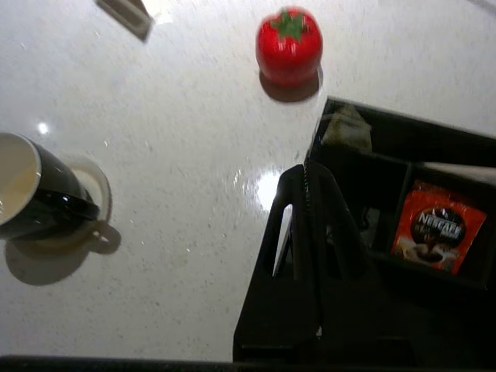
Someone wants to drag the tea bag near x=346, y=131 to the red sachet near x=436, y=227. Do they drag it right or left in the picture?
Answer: right
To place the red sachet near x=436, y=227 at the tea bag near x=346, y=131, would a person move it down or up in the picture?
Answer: up
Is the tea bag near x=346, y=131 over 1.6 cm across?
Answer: yes
